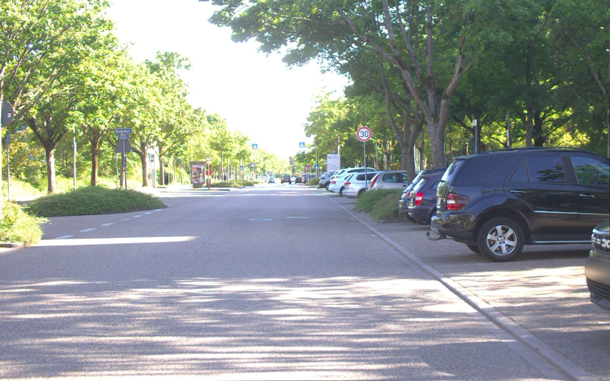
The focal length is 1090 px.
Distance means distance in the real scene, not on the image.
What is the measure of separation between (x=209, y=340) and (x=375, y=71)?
2958 centimetres

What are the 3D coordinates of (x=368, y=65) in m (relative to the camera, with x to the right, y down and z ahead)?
(2.49, -4.62, 41.70)

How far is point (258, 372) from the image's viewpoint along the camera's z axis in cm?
819

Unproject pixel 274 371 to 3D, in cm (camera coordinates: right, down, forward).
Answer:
(-21, 139, 823)

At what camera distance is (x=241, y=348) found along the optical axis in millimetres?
9301

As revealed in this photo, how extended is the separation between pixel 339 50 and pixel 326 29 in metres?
4.45

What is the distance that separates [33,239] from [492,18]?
44.3 ft

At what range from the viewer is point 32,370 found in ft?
26.9

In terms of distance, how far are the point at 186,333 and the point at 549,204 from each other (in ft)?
27.9

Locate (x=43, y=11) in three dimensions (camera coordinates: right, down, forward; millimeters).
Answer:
(-11433, -7661, 47906)

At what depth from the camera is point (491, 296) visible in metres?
12.6

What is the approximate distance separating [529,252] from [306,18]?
673 inches

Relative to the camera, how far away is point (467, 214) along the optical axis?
17290mm

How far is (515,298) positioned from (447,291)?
139cm

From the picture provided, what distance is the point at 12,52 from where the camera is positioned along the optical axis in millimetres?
46093

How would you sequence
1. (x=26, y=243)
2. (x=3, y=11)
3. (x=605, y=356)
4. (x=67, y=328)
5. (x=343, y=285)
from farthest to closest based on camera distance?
(x=3, y=11)
(x=26, y=243)
(x=343, y=285)
(x=67, y=328)
(x=605, y=356)

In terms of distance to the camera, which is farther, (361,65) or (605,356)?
(361,65)

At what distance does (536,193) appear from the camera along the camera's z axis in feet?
56.0

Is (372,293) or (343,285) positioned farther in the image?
(343,285)

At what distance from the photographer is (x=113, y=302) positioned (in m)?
12.4

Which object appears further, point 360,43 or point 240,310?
point 360,43

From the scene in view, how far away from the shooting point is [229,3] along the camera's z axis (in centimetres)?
3061

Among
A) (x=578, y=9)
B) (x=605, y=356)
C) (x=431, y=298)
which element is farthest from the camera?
(x=578, y=9)
